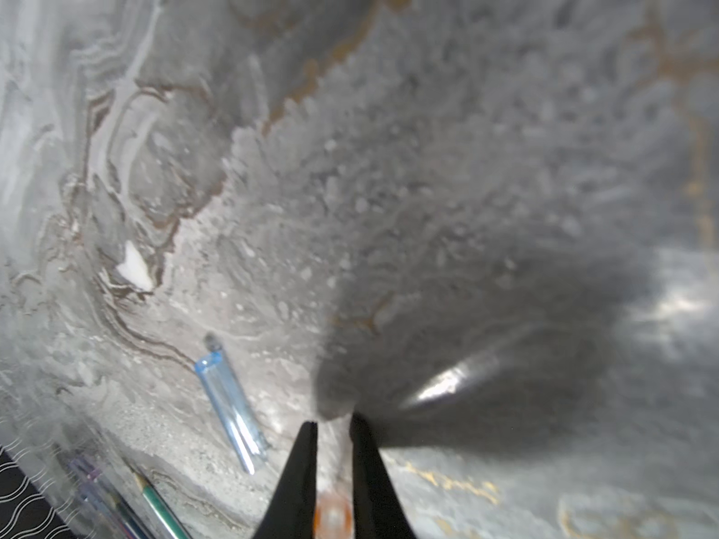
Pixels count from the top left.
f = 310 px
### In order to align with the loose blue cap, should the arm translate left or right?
left

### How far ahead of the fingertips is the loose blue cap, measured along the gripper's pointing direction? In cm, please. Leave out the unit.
2.1

